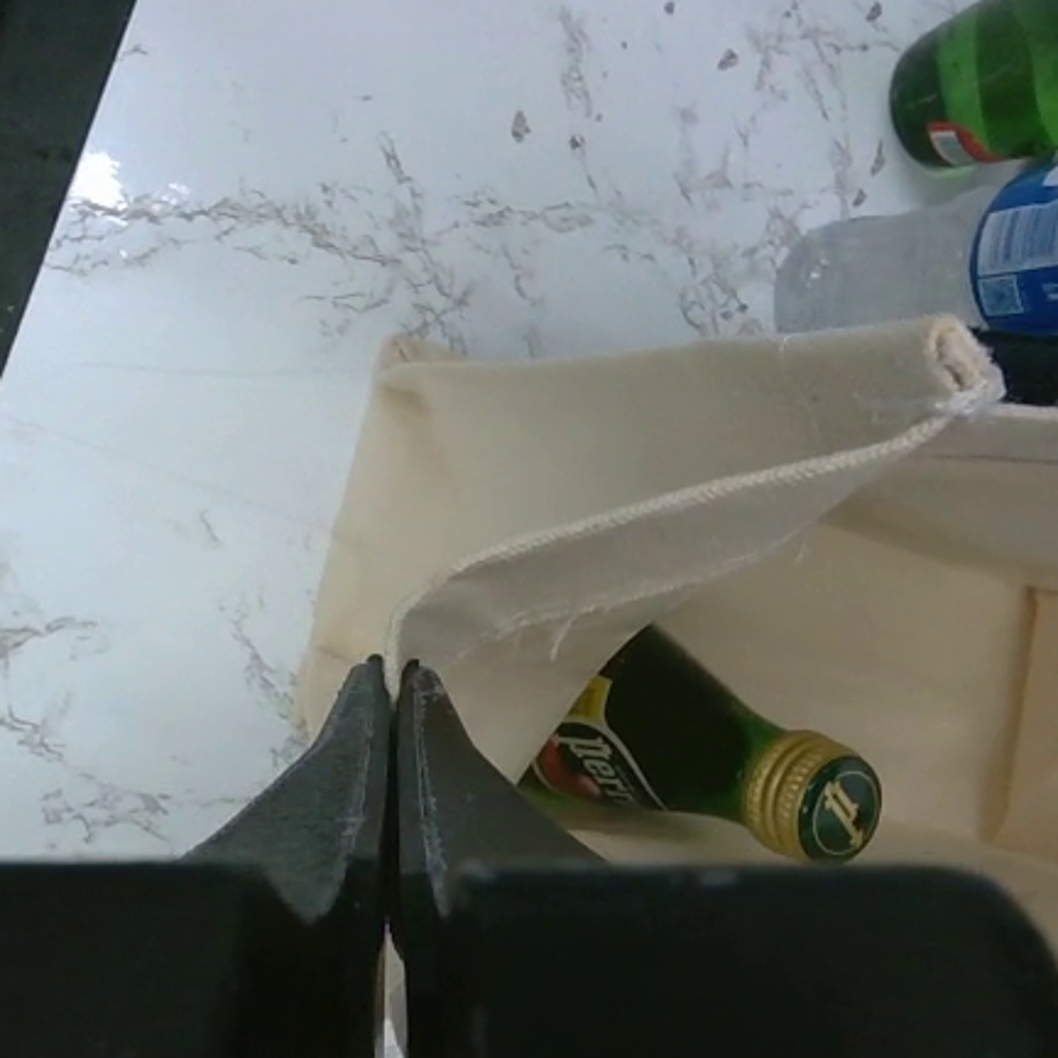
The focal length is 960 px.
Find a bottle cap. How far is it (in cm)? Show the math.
Position in the image: (811, 794)
Endpoints: (753, 769), (874, 830)
Size in pixels = sqrt((874 - 753)^2 + (830 - 769)^2) = 136 px
Real size ≈ 2.8 cm
Distance = focal length * real size / size in pixels = 960 * 2.8 / 136 = 19.8 cm
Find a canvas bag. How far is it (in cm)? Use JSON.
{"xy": [904, 559], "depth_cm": 43.3}
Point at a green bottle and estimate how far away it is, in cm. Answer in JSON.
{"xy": [1056, 60], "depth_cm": 35.8}
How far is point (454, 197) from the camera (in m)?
0.354
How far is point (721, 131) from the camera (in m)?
0.395
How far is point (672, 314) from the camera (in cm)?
39.6
